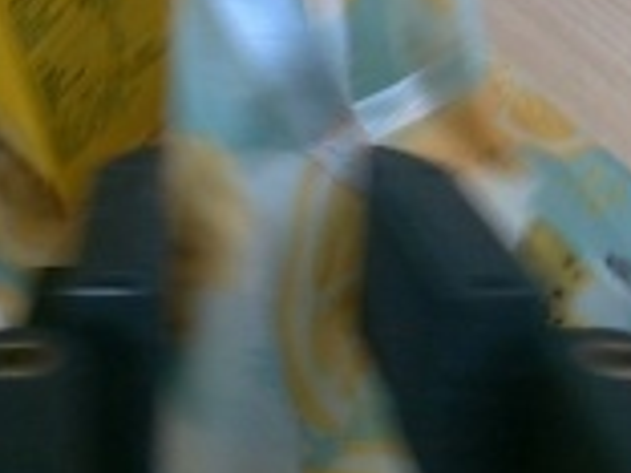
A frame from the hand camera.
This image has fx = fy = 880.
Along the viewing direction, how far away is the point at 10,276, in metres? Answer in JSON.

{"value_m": 0.173}

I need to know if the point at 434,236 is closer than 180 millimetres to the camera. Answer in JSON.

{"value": true}

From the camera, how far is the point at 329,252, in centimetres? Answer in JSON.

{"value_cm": 9.7}

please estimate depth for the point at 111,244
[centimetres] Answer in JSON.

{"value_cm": 8.1}

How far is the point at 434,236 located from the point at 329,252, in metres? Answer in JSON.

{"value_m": 0.016}

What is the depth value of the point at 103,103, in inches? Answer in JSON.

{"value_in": 6.3}

